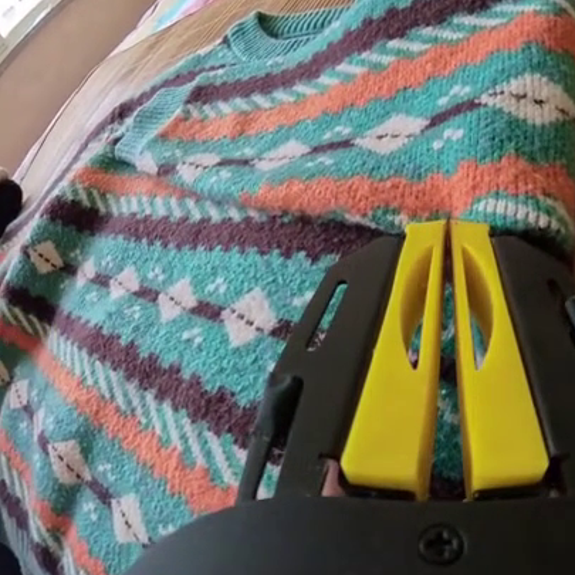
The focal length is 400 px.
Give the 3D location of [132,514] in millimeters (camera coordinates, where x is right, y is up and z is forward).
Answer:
(-101, -132, 223)

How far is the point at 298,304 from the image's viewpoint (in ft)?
0.688

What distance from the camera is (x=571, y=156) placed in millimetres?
134

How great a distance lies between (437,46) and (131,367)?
0.936 feet

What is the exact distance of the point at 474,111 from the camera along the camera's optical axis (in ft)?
0.517

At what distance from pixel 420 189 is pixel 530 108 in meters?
0.064

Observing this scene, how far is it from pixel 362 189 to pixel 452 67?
87 millimetres

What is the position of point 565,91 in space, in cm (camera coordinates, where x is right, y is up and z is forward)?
(12.4, 9.2, 13.8)

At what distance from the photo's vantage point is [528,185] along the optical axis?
0.131m

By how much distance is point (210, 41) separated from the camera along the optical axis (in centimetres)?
60.3

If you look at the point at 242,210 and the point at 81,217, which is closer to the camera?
the point at 242,210

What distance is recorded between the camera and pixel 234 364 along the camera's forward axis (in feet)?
0.721

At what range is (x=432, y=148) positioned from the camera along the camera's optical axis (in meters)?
0.175

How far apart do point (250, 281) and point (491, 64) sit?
179 mm

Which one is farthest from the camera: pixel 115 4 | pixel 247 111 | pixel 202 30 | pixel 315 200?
pixel 115 4

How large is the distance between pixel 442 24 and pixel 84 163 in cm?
42.2

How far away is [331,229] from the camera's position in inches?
8.56

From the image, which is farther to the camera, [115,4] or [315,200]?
[115,4]

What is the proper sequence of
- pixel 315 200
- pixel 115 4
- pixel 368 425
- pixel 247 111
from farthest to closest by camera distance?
1. pixel 115 4
2. pixel 247 111
3. pixel 315 200
4. pixel 368 425

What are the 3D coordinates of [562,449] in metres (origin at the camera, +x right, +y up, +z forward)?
(0.043, -0.029, 0.053)

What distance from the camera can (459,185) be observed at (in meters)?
0.154

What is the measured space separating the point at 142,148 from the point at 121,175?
0.052m
